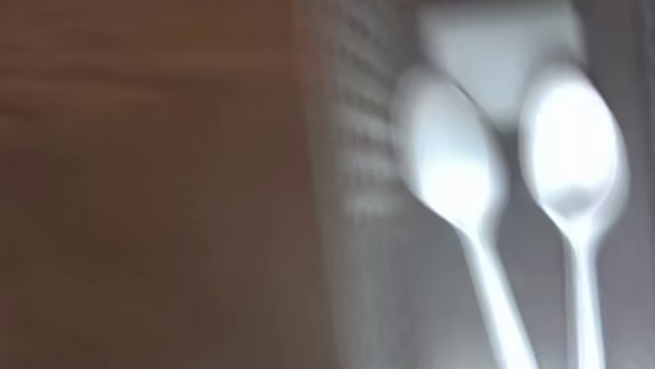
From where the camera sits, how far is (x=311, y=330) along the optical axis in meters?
0.282

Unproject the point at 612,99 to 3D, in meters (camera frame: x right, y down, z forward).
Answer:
(0.120, -0.036, 0.248)

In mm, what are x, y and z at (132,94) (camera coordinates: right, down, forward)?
(-86, -40, 297)

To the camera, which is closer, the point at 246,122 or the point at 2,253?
the point at 246,122

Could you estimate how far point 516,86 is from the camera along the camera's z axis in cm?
25.8

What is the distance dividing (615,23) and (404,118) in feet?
0.320

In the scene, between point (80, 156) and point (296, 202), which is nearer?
point (296, 202)

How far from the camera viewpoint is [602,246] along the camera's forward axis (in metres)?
0.250

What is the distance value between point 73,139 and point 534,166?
209mm

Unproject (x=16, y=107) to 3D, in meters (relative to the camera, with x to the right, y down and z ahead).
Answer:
(-0.141, -0.035, 0.309)

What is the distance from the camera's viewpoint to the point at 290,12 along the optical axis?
279mm

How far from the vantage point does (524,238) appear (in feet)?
0.849

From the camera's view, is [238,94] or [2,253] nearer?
[238,94]

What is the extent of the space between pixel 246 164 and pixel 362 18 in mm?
82

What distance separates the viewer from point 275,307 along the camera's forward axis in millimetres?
285

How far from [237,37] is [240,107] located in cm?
3.1

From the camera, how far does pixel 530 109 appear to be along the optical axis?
0.257 m

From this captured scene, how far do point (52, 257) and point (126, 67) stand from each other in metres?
0.095

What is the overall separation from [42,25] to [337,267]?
0.571ft

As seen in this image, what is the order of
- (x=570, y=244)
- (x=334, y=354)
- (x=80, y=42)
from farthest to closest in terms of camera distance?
1. (x=80, y=42)
2. (x=334, y=354)
3. (x=570, y=244)

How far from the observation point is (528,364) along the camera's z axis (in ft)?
0.854

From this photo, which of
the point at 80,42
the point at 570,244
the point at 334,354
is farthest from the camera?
the point at 80,42

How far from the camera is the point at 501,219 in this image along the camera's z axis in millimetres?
260
